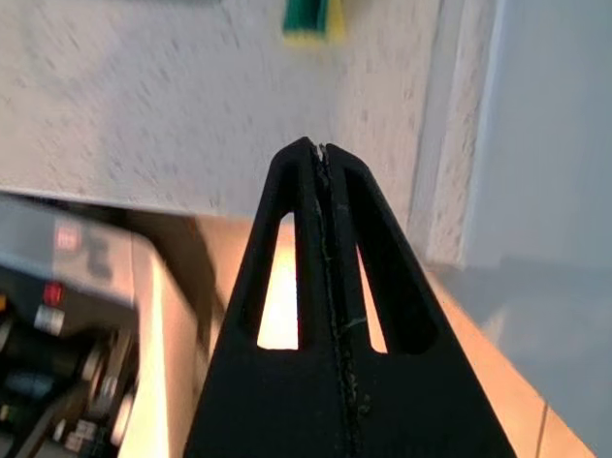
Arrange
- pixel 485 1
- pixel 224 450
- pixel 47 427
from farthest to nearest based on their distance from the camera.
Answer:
pixel 47 427 → pixel 485 1 → pixel 224 450

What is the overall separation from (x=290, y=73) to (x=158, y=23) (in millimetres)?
69

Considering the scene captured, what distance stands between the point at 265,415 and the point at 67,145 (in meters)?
0.264

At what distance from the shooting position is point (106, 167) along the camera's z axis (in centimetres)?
30.6

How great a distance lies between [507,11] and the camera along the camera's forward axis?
0.261m

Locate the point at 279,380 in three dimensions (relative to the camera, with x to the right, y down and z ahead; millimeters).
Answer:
(-4, 19, 80)

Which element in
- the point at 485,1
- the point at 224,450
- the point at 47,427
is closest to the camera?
the point at 224,450

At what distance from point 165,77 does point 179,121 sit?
2.3cm

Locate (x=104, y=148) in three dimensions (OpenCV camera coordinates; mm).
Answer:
(-102, -40, 305)

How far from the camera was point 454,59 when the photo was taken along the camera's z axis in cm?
27.0

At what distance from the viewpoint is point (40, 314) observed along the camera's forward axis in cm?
98.6

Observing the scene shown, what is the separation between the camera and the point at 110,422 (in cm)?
112.1

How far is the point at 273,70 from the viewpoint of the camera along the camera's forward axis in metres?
0.301

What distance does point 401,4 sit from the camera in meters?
0.298

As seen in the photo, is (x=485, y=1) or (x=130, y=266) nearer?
(x=485, y=1)

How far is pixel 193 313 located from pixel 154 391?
151 millimetres

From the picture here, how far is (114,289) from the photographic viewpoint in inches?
38.58

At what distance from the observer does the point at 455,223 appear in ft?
0.928

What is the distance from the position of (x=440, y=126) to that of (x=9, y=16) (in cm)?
21.5

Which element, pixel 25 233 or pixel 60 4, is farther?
pixel 25 233

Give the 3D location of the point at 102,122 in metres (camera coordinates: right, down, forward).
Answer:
(-0.102, -0.053, 0.303)

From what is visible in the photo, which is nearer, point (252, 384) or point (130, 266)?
point (252, 384)

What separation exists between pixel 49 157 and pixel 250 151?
4.00 inches
